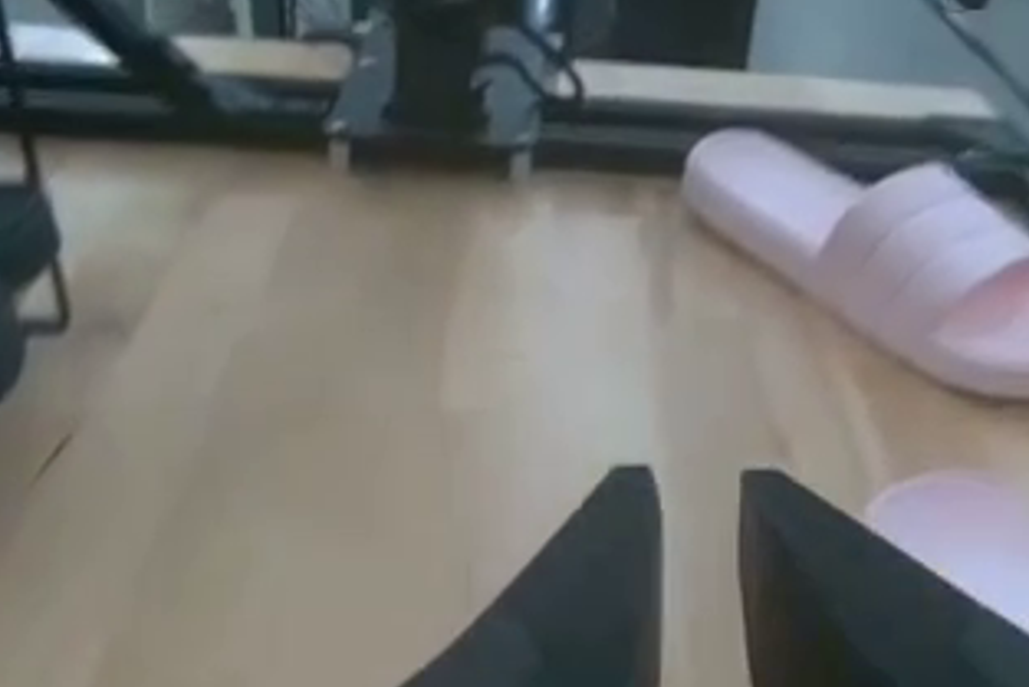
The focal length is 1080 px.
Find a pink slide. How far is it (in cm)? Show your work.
Pixel: (905, 254)
Opposite edges: (848, 323), (951, 175)
Size in the image = sqrt((951 - 848)^2 + (323 - 175)^2) = 180 px
True size ≈ 9.2 cm
Distance from the camera = focal length * true size / size in the image = 1080 * 9.2 / 180 = 55.2 cm
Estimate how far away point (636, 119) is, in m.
0.690
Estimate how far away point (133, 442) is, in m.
0.425
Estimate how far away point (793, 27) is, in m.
3.745
